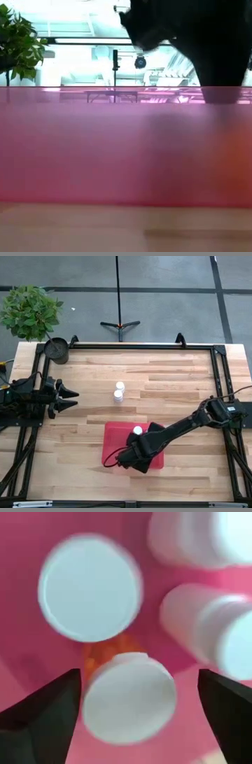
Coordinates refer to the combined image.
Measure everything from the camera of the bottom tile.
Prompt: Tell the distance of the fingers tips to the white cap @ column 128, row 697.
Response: 1.4cm

